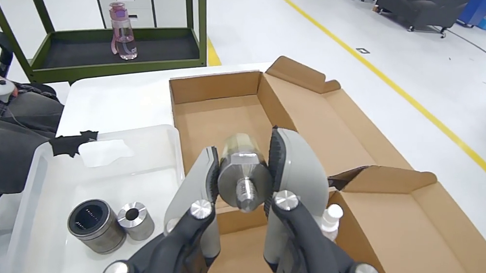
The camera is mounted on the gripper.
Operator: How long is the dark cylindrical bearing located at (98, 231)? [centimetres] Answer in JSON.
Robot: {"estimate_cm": 8.1}
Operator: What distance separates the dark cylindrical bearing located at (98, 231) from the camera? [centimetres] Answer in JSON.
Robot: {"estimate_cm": 28.6}
